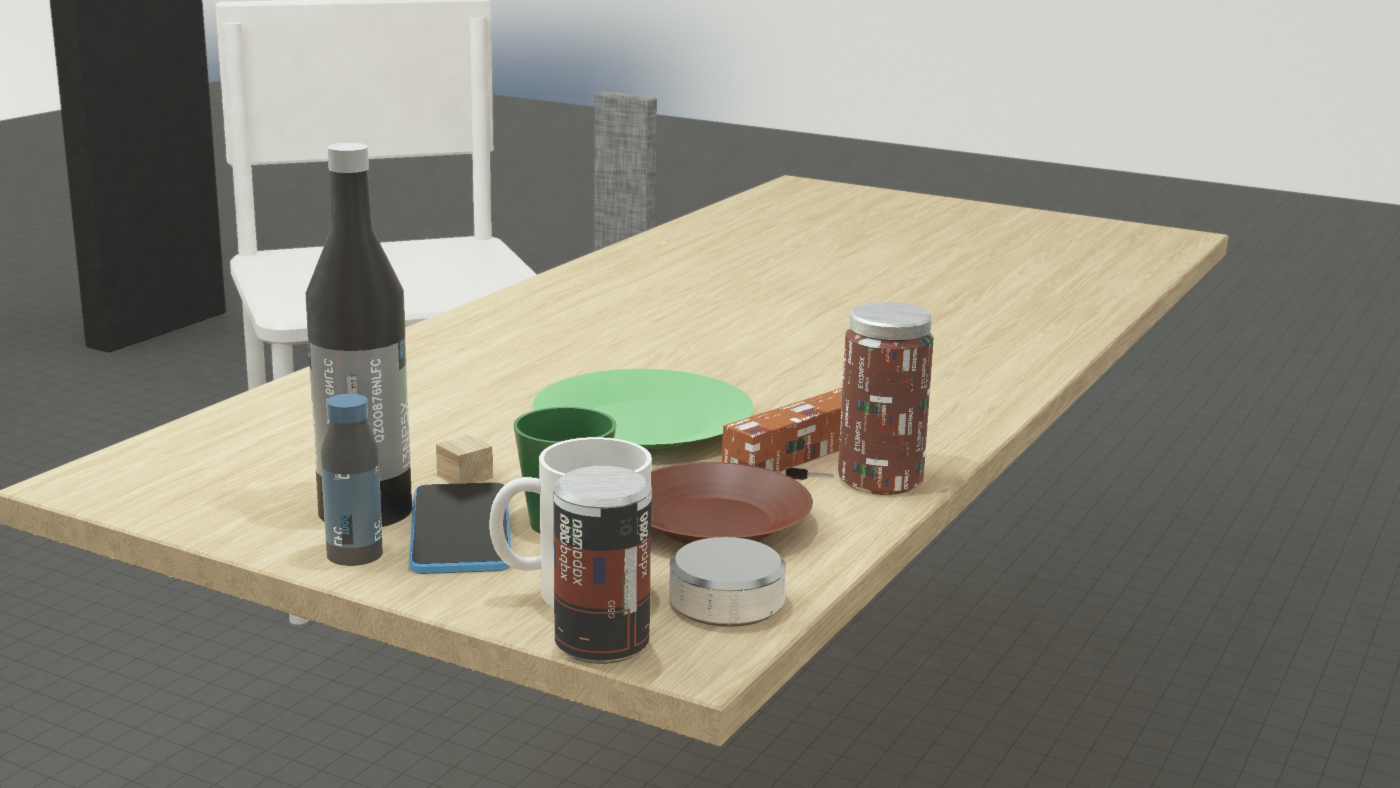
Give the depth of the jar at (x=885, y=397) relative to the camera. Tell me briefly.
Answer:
Close to 1.4 meters.
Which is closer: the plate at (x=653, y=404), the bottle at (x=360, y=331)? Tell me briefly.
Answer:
The bottle, I think.
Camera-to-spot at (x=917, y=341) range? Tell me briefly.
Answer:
I'd say 1.4 meters.
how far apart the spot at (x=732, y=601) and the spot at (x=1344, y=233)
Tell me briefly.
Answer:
It's about 4.2 meters.
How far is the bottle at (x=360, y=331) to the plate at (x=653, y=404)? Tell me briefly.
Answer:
Somewhere around 0.4 meters.
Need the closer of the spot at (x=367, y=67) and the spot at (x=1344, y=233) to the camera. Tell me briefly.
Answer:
The nearer one is the spot at (x=367, y=67).
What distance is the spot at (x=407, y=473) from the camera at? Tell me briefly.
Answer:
About 1.4 meters.
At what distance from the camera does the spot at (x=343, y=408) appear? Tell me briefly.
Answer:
1.2 meters from the camera.
